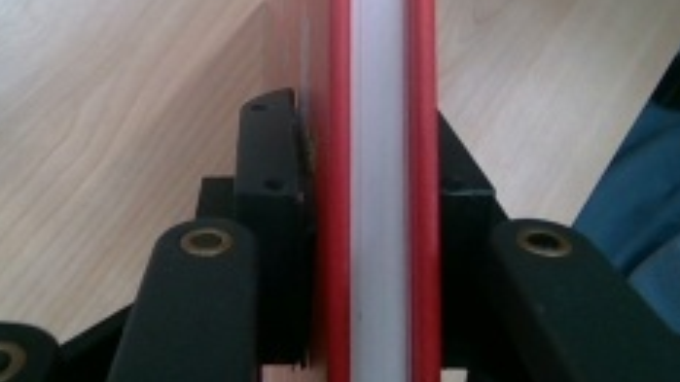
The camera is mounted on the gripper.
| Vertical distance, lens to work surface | 12 inches |
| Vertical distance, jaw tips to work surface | 8 inches |
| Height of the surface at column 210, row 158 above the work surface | 0 inches |
